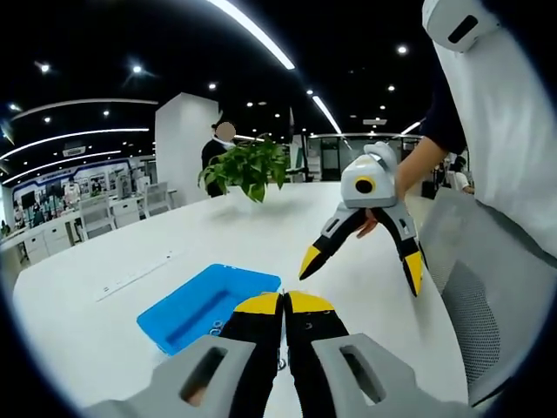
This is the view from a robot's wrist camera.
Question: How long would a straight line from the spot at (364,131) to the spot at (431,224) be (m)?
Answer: ~5.964 metres

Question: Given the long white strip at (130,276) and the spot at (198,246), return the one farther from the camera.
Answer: The spot at (198,246)

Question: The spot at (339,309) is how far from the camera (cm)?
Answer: ~22.7 centimetres

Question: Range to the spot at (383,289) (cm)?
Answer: ~25.1 centimetres

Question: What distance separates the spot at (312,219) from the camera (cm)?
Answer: ~67.0 centimetres

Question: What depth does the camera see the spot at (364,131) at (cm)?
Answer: ~519.6 centimetres

